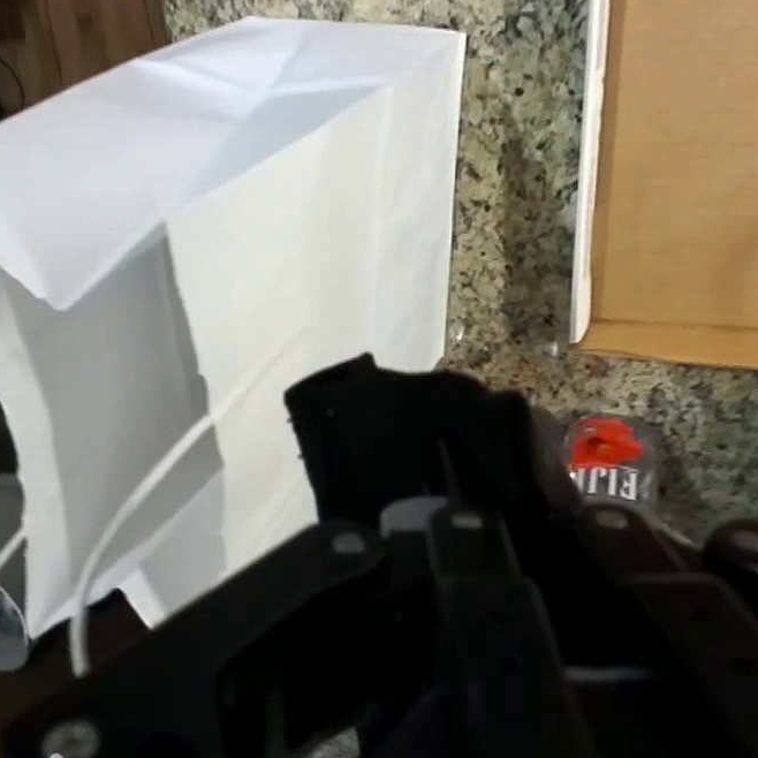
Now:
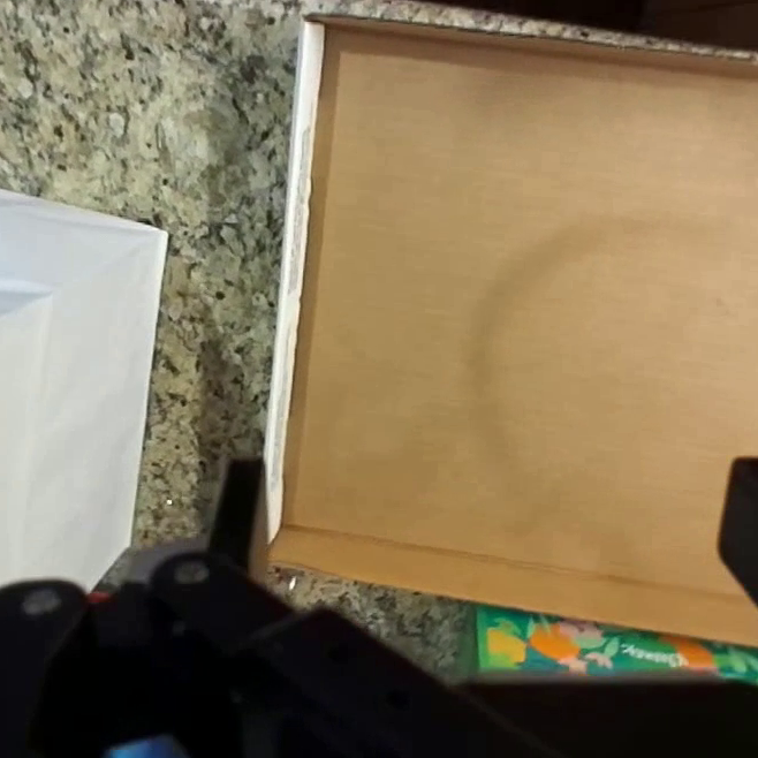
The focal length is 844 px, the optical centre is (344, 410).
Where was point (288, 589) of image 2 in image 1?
[600, 386]
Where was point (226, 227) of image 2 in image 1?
[523, 18]
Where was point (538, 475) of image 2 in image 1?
out of view
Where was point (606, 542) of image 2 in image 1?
out of view
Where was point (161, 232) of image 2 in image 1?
[459, 34]
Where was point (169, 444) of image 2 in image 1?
[475, 251]
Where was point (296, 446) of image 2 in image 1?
[603, 237]
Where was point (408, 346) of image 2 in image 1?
[722, 112]
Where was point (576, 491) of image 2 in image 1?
out of view
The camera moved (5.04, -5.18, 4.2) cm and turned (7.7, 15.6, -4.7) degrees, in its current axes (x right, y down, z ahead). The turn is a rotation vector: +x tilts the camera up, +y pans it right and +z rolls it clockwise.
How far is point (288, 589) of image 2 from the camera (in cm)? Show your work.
In image 1: (600, 386)
Lens distortion: small
With the camera's turn undone = (600, 386) rotated by (-7.7, -15.6, 4.7) degrees = (360, 510)
Parallax in y = 510 - 589 = -79 px
Pixels from centre = 510 - 410 = 100 px
Depth = (focal length * move down - pixels from centre * move ahead) / parallax = (844 * (-5.18) - 100 * 4.2) / (-79) = (-4371.92 - 420) / (-79) = -4791.92 / (-79) = 60.7 cm
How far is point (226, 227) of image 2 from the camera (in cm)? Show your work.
In image 1: (523, 18)
Lens distortion: small
With the camera's turn undone = (523, 18) rotated by (-7.7, -15.6, 4.7) degrees = (312, 162)
Parallax in x = 312 - 226 = 86 px
Pixels from centre = 312 - 344 = -32 px
Depth = (focal length * move right - pixels from centre * move ahead) / parallax = (844 * 5.04 - (-32) * 4.2) / 86 = (4253.76 - (-134.4)) / 86 = 4388.16 / 86 = 51.0 cm
